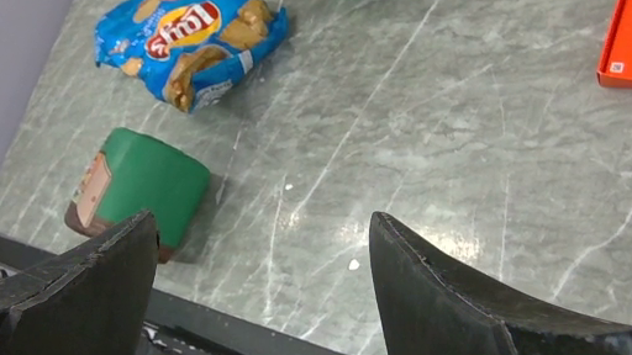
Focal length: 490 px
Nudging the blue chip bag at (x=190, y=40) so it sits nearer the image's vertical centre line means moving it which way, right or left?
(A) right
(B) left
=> (A) right
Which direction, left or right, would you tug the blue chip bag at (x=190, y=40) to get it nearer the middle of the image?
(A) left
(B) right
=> (B) right
